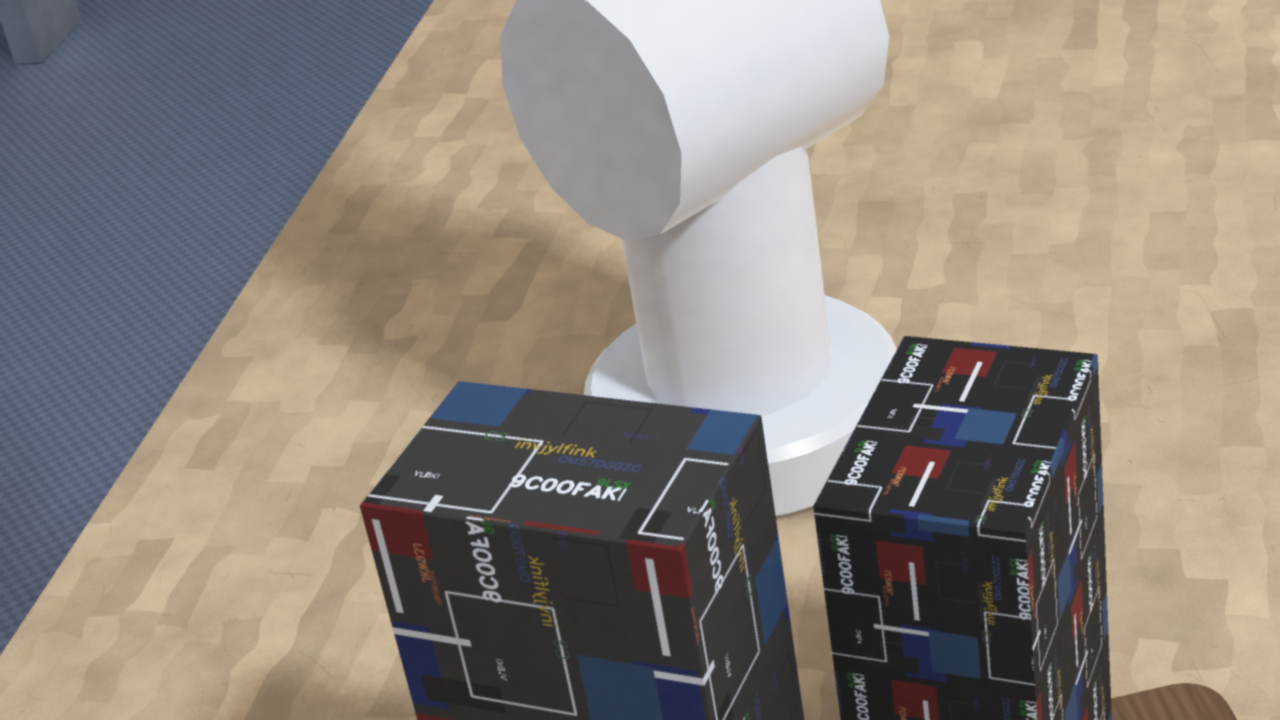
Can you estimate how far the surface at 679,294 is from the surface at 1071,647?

25.4cm

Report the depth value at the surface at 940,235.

108.2cm

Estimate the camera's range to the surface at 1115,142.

113.6cm

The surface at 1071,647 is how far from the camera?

69.5cm

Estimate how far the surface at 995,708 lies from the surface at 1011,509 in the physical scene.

7.1cm

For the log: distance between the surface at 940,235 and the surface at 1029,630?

46.6cm

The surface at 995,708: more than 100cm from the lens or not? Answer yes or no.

No

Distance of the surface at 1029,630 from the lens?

63.9cm

